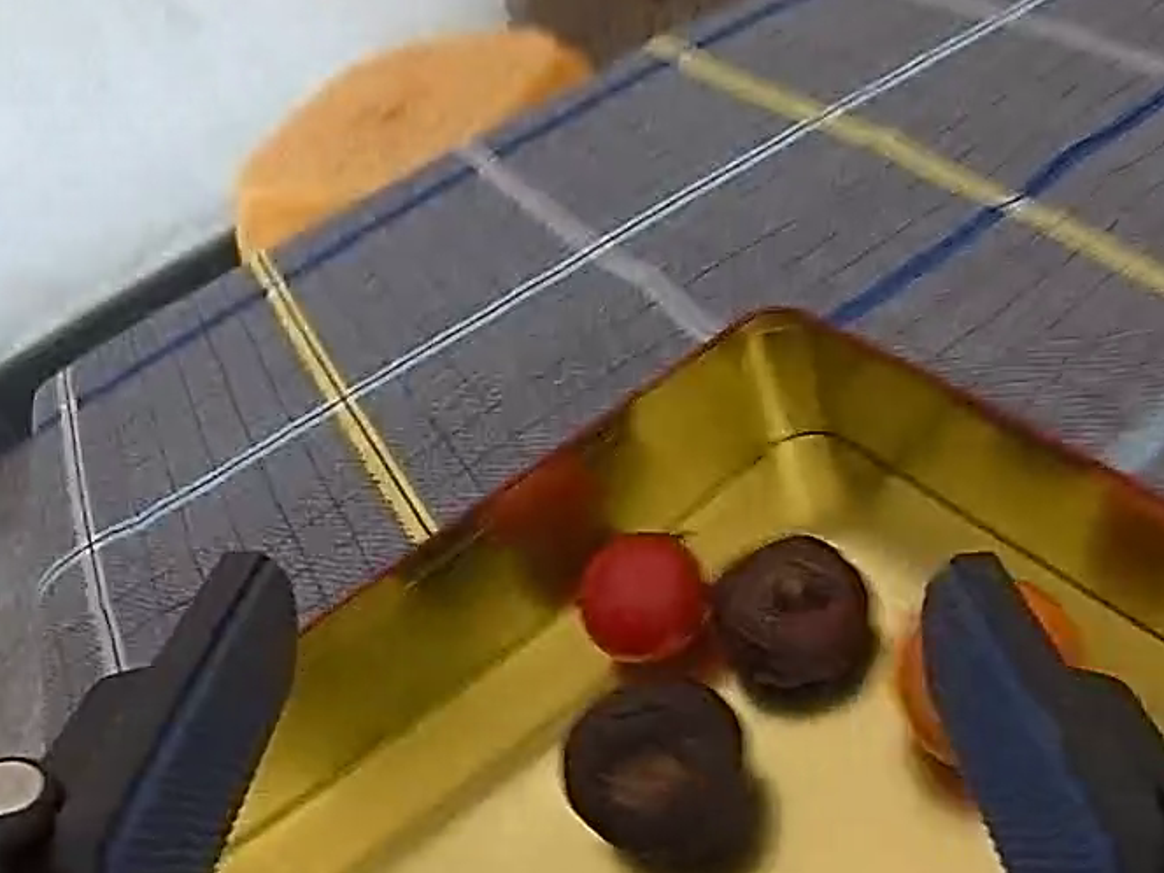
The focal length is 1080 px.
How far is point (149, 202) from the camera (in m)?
1.601
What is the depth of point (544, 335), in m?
0.371
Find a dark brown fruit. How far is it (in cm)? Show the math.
Pixel: (793, 617)
Edges: (724, 648), (869, 595)
Size in the image = √((869 - 724)² + (648 - 595)²) = 154 px
True size ≈ 3.5 cm
Distance from the camera = focal length · true size / size in the image = 1080 · 3.5 / 154 = 24.5 cm
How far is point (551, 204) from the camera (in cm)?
44.3
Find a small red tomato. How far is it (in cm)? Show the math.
Pixel: (647, 602)
Edges: (577, 597), (707, 597)
Size in the image = 707 - 577 = 130 px
True size ≈ 3.0 cm
Distance from the camera = focal length · true size / size in the image = 1080 · 3.0 / 130 = 24.9 cm
